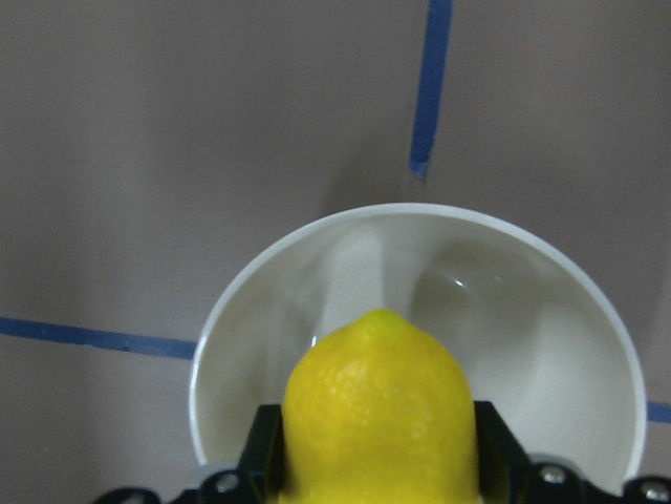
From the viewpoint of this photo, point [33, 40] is 23 cm away.
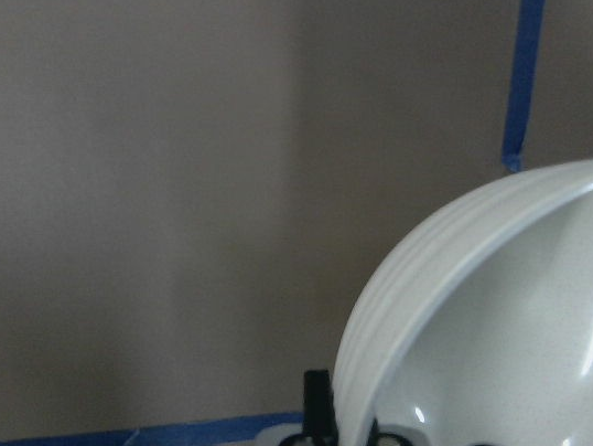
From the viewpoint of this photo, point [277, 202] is 18 cm away.
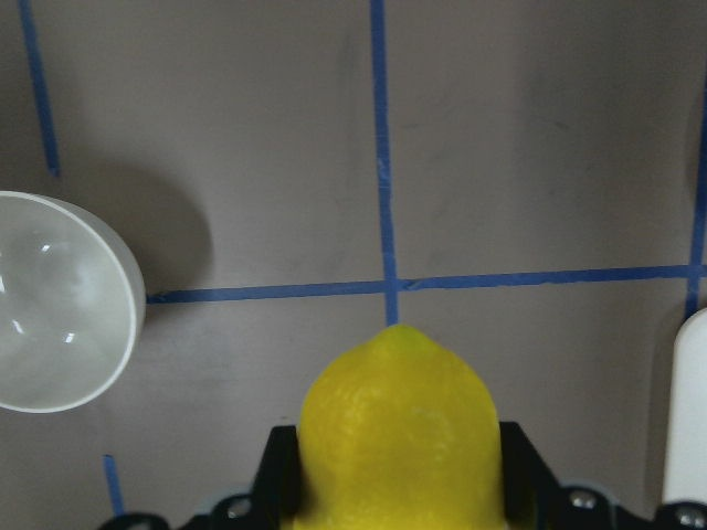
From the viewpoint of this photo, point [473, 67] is 36 cm away.
